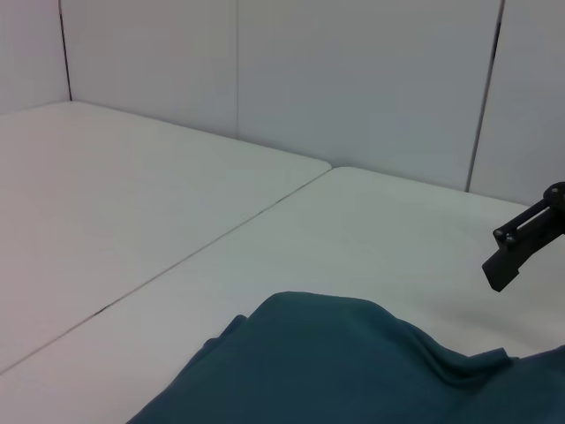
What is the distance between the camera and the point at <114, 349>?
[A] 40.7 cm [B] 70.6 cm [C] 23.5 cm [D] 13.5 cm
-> [A]
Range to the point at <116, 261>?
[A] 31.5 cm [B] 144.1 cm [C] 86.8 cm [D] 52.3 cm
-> [D]
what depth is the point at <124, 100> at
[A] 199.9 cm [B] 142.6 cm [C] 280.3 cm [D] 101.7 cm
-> [D]
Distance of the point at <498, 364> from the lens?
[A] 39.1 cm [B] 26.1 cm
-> [A]
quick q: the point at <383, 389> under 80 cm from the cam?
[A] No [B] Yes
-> [B]
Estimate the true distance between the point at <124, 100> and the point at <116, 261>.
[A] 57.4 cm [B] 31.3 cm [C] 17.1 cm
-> [A]
